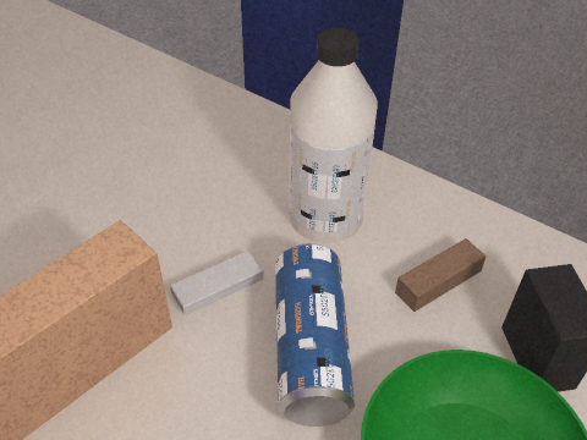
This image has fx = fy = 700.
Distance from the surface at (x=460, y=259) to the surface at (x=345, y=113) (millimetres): 162
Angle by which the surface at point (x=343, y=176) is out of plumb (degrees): 0
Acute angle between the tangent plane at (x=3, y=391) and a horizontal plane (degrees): 90
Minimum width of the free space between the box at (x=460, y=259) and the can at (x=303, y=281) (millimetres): 47
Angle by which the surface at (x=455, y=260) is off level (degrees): 0
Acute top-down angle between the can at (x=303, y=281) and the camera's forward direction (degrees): 3
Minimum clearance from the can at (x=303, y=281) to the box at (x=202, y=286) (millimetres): 14
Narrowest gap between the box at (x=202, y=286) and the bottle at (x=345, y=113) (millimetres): 53
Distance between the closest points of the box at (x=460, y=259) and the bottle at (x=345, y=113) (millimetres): 69
